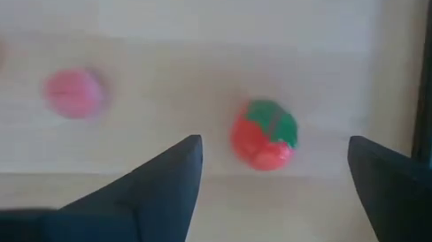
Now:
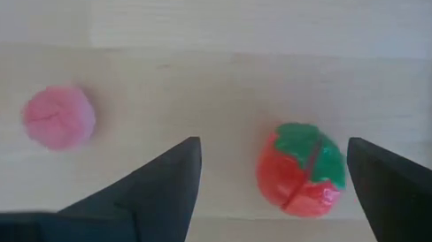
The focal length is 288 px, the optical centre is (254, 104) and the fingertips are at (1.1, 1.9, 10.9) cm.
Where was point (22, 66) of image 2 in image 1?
[39, 51]
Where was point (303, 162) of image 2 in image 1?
[265, 128]
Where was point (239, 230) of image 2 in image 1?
[215, 182]
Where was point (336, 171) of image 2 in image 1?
[289, 134]
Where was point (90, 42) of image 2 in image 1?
[98, 33]
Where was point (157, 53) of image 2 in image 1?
[154, 43]
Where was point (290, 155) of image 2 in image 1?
[256, 123]
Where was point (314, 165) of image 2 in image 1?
[273, 130]
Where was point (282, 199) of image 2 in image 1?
[249, 156]
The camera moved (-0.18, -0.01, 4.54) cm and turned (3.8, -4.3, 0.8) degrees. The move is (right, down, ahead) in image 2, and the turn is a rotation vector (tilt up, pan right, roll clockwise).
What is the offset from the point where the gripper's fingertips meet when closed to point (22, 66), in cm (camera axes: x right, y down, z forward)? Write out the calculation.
Match in image 1: (39, 51)
Lens distortion: small
Corrected for the turn = (39, 51) rotated by (-3.8, 4.3, -0.8) degrees = (72, 75)
Disparity in x = 72 − 22 = 50 px
Pixels from centre = 72 − 254 = -182 px
Depth = (focal length × move right − pixels from centre × move ahead) ÷ disparity = (288 × (-0.18) − (-182) × 4.54) ÷ 50 = (-51.84 − (-826.28)) ÷ 50 = 774.44 ÷ 50 = 15.5 cm
Right of the camera = (x − centre x) × depth ÷ focal length = (22 − 254) × 15.5 ÷ 288 = -12.5 cm
Down from the camera = (y − centre y) × depth ÷ focal length = (66 − 104) × 15.5 ÷ 288 = -2.0 cm
From the fingertips = (right, down, depth) − fingertips = (-12.5, -2.0, 15.5) − (1.1, 1.9, 10.9) = (-13.6, -3.9, 4.6) cm
Between the fingers? no
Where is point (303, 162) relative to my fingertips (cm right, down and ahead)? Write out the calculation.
Match in image 1: (265, 128)
Lens distortion: small
Corrected for the turn = (265, 128) rotated by (-3.8, 4.3, -0.8) degrees = (287, 147)
Disparity in x = 287 − 303 = -16 px
Pixels from centre = 287 − 254 = 33 px
Depth = (focal length × move right − pixels from centre × move ahead) ÷ disparity = (288 × (-0.18) − 33 × 4.54) ÷ (-16) = (-51.84 − 149.82) ÷ (-16) = -201.66 ÷ (-16) = 12.6 cm
Right of the camera = (x − centre x) × depth ÷ focal length = (303 − 254) × 12.6 ÷ 288 = 2.1 cm
Down from the camera = (y − centre y) × depth ÷ focal length = (162 − 104) × 12.6 ÷ 288 = 2.5 cm
From the fingertips = (right, down, depth) − fingertips = (2.1, 2.5, 12.6) − (1.1, 1.9, 10.9) = (1.0, 0.6, 1.7) cm
Between the fingers? maybe
